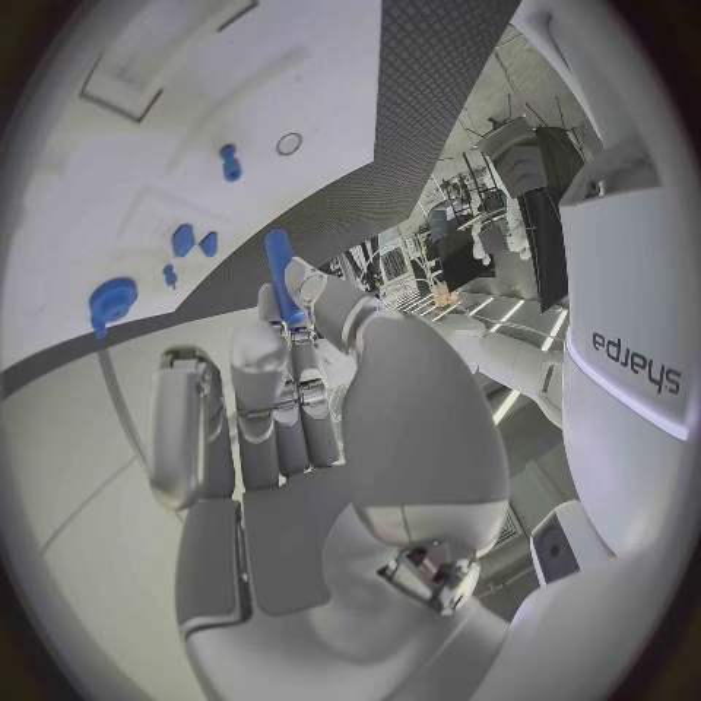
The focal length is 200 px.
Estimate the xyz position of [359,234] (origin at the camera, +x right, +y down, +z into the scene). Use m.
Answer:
(0.046, -0.253, 0.502)

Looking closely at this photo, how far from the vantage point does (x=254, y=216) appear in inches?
8.03

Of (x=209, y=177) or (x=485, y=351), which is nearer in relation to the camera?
(x=209, y=177)

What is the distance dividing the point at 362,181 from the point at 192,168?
236mm

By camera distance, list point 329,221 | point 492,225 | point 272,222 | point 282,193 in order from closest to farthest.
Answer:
point 282,193 < point 272,222 < point 329,221 < point 492,225

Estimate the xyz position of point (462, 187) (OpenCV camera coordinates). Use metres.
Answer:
(1.494, -1.627, 1.873)

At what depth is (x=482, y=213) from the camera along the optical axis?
5.902 ft

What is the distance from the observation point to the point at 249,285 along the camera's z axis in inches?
17.56

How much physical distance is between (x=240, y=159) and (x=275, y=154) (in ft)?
0.100

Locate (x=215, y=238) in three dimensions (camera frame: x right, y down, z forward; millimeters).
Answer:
(-142, -99, 178)

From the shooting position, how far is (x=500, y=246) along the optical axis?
73.82 inches

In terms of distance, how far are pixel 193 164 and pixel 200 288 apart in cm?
25.6

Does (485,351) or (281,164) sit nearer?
(281,164)

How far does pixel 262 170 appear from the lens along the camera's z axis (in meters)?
0.138

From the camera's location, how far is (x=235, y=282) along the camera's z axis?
38.2 centimetres

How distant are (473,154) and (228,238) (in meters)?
2.839

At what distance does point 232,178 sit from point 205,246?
101 millimetres

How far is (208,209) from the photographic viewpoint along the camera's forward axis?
141 mm

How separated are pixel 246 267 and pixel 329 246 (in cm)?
22.6

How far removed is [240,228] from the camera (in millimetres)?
208

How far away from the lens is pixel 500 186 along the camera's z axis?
1662mm

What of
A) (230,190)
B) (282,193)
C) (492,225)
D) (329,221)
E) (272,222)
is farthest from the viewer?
(492,225)
